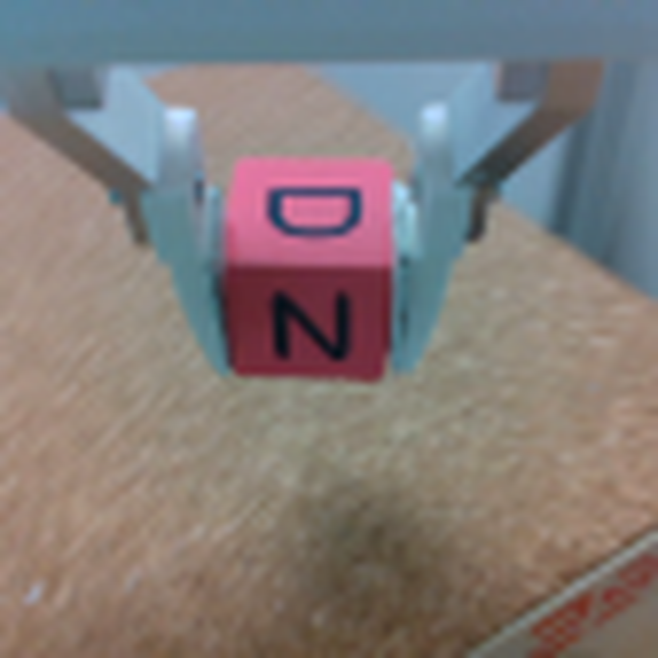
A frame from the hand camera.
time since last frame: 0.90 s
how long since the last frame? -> It's been 0.90 s since the last frame.
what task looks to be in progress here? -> picking up or placing a block
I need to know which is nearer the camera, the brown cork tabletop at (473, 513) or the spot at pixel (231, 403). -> the brown cork tabletop at (473, 513)
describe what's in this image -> A gripper holds a pinkish-red block marked with the letters D and N above a brown, wood-toned surface, with a red-patterned item in the bottom right corner.
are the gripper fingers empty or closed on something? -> They're closed on something.
